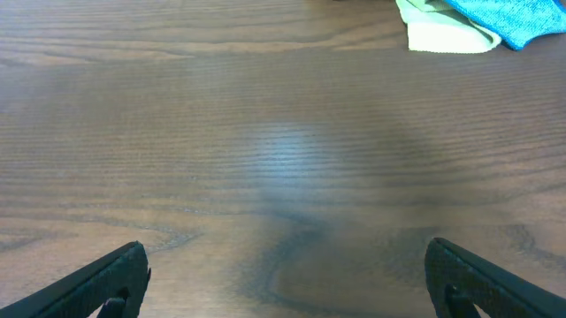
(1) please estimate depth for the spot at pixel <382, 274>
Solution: 17.4 centimetres
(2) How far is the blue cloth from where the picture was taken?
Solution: 25.1 centimetres
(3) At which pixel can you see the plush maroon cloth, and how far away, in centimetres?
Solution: not in the image
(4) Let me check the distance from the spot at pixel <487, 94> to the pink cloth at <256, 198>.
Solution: not found
